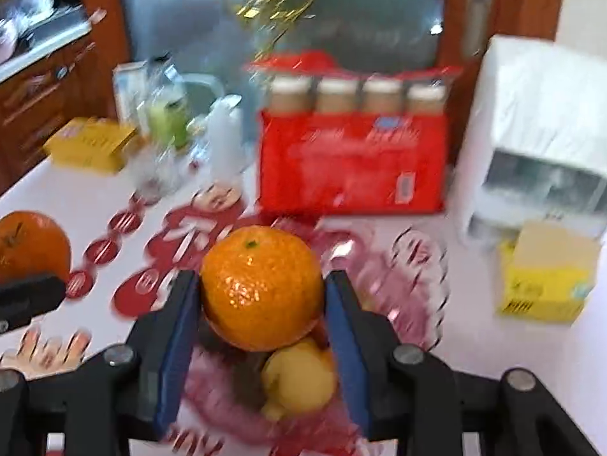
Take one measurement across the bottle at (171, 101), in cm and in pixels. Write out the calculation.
Actual size: about 7.3 cm
Edges: (147, 101), (187, 101)
Size in pixels = 187 - 147 = 40 px
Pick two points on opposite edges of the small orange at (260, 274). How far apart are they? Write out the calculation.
Actual size: about 3.9 cm
Edges: (256, 226), (268, 351)
Size in pixels = sqrt((268 - 256)^2 + (351 - 226)^2) = 126 px
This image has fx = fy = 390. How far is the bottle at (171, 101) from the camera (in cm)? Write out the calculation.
Distance = focal length * actual size / size in pixels = 390 * 7.3 / 40 = 71.2 cm
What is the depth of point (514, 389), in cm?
6.2
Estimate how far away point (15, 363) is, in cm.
38.0
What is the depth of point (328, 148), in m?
0.529
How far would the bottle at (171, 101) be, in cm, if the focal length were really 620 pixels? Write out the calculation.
Distance = focal length * actual size / size in pixels = 620 * 7.3 / 40 = 113.2 cm
